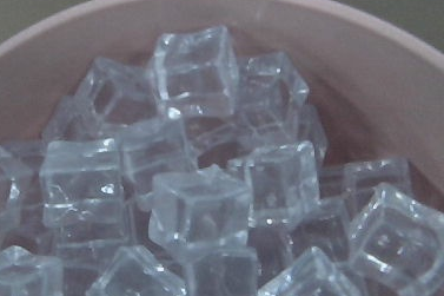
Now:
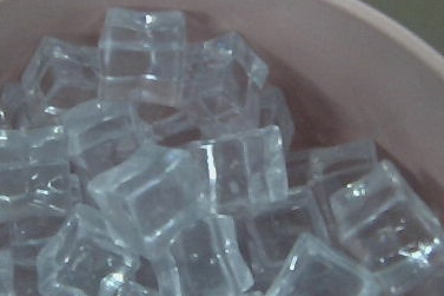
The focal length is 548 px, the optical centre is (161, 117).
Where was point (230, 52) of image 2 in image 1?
[277, 71]
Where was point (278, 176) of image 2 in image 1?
[315, 193]
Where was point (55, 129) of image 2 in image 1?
[108, 141]
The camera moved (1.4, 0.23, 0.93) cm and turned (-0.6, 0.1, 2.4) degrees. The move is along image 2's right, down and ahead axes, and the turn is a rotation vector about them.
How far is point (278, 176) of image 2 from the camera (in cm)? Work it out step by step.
In image 1: (315, 193)
Lens distortion: small
Without the rotation = (315, 193) rotated by (0.6, -0.1, -2.4) degrees = (317, 181)
Disparity in x = 317 − 278 = 39 px
Pixels from centre = 317 − 161 = 156 px
Depth = (focal length × move right − pixels from centre × move ahead) / disparity = (548 × 1.4 − 156 × 0.93) / 39 = (767.2 − 145.08) / 39 = 622.12 / 39 = 16.0 cm
